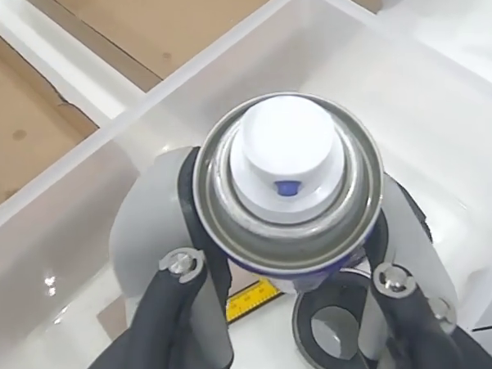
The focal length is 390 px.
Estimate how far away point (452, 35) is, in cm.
36.5
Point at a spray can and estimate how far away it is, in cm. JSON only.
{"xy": [288, 175], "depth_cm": 8.8}
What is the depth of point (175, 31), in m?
0.37
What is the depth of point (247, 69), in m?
0.26
